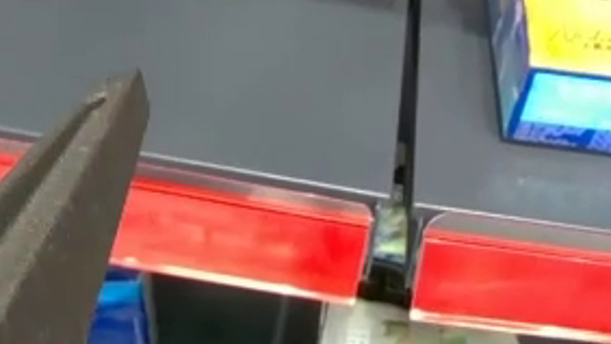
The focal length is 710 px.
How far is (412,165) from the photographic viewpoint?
0.311 m

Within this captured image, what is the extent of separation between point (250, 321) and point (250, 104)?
1.466 feet

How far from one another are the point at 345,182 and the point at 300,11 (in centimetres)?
12.0

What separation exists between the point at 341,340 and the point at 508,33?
0.251m

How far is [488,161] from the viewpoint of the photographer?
0.313 meters

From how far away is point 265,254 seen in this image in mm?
295

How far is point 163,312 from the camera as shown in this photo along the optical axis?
732 millimetres

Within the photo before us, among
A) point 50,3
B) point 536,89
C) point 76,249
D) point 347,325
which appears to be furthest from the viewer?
point 347,325

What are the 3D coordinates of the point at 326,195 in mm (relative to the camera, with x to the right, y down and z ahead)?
(9, 9, 291)

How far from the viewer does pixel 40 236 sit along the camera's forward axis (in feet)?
0.297

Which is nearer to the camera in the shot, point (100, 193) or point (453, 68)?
point (100, 193)

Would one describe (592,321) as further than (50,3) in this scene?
No

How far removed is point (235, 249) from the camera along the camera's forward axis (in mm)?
295

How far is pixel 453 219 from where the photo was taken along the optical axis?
0.290m

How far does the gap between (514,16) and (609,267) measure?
0.394 feet

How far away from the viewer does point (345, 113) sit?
0.324 metres

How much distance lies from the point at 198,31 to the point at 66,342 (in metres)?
0.276

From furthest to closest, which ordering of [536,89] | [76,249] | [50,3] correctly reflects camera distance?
1. [50,3]
2. [536,89]
3. [76,249]

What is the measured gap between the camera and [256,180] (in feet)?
0.960

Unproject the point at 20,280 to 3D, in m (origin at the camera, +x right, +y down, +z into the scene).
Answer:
(-0.032, 0.012, 0.085)

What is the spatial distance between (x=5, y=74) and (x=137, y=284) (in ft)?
0.929

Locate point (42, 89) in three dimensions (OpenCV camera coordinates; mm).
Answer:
(-114, -36, 319)
